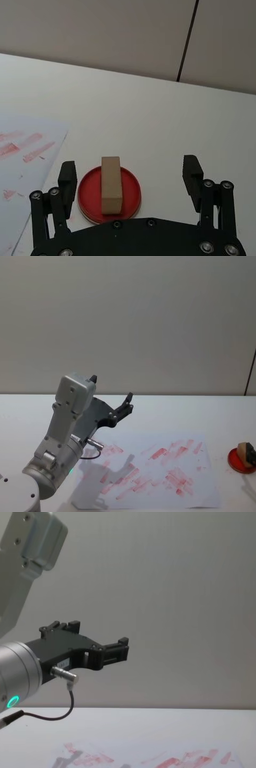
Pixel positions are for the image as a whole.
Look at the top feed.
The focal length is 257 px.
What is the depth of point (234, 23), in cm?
35.7
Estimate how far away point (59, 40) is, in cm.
43.2
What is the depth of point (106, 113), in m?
0.363
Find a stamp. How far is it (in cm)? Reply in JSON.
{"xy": [112, 184], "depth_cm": 23.6}
